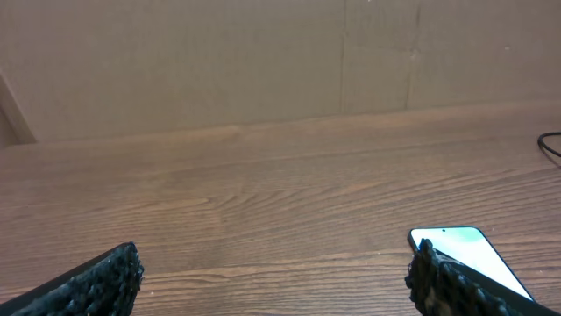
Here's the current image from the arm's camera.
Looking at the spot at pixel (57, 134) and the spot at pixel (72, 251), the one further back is the spot at pixel (57, 134).
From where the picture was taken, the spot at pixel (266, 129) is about 58.4 cm away.
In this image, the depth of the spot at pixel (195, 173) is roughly 45.9 cm.
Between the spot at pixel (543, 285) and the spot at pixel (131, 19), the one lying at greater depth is the spot at pixel (131, 19).
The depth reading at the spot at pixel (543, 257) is 27.8 cm.
